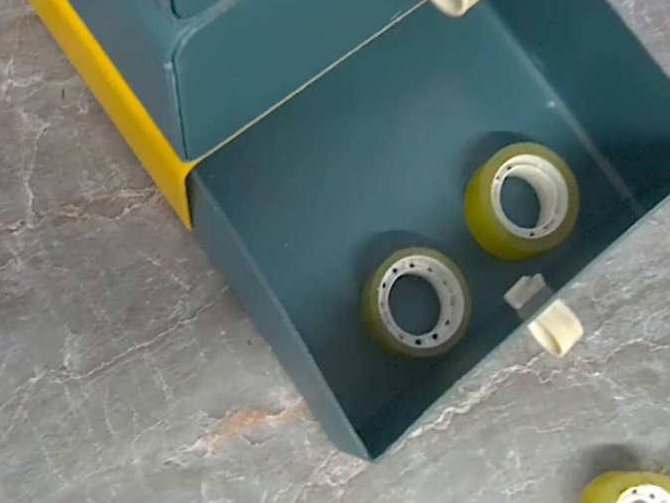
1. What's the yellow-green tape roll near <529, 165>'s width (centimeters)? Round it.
My estimate is 5 centimeters.
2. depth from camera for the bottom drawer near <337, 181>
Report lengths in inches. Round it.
Depth: 12 inches.
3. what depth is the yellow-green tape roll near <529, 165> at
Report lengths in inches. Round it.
Approximately 12 inches.
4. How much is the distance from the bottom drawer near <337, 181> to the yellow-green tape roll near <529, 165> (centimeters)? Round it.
Just about 9 centimeters.
